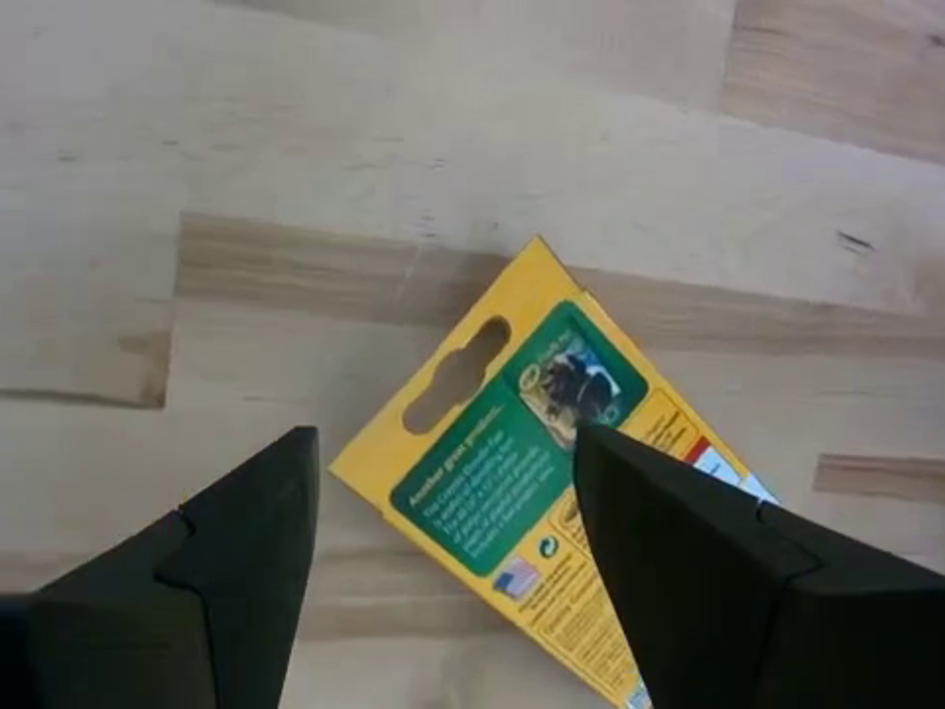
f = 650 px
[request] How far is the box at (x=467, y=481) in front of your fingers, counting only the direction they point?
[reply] 4 cm
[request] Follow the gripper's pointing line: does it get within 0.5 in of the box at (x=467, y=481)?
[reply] No
